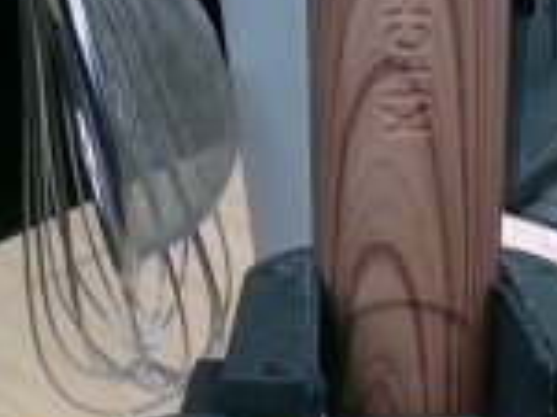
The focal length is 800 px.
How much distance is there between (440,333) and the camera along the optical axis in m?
0.090

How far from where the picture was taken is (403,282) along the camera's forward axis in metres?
0.090

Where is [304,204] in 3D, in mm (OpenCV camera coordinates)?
(7, -1, 203)

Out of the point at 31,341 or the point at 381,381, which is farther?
the point at 31,341

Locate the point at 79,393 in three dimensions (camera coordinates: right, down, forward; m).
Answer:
(-0.111, 0.104, 0.455)

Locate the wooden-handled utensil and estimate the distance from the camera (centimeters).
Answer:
[411,131], 8.9 centimeters

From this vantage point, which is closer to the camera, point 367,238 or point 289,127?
point 367,238

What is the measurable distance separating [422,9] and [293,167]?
4.39 inches

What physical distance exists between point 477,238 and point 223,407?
3.5 cm

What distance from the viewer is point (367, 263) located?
91 mm

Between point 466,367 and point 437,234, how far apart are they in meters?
0.016

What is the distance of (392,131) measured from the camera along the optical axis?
8.9cm

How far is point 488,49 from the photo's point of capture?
89 millimetres

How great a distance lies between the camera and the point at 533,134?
188.7 cm

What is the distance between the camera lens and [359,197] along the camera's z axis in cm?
9.1

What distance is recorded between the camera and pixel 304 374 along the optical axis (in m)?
0.074

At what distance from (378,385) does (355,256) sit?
0.60 inches

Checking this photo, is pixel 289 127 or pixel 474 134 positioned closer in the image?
pixel 474 134
